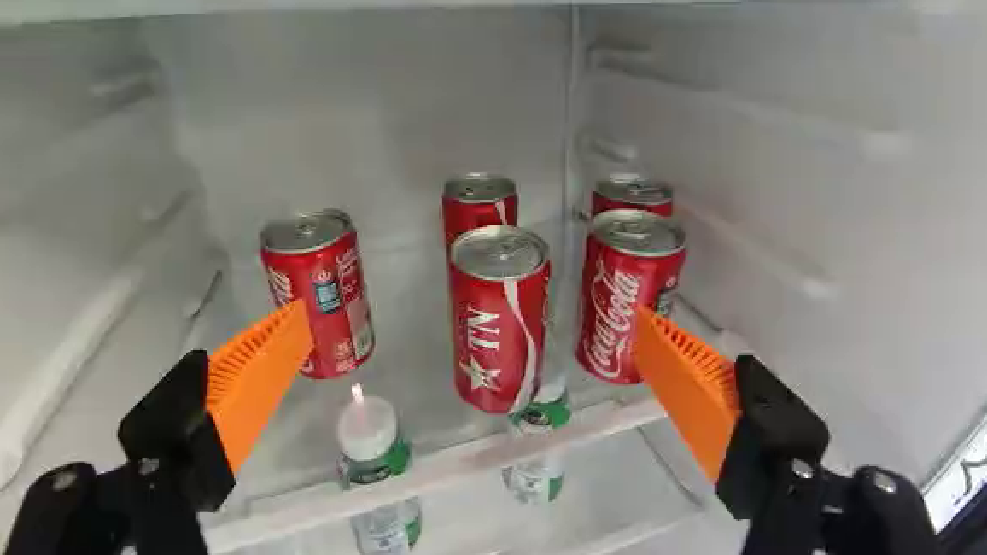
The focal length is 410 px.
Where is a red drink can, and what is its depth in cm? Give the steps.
Position in the image: (617, 192)
Edges: (591, 196), (671, 196)
Apparent size = 671 − 591 = 80 px
True size ≈ 5.4 cm
Distance from the camera = focal length × true size / apparent size = 410 × 5.4 / 80 = 27.7 cm
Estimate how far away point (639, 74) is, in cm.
34.2
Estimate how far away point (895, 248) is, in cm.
19.3
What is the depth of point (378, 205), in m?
0.418
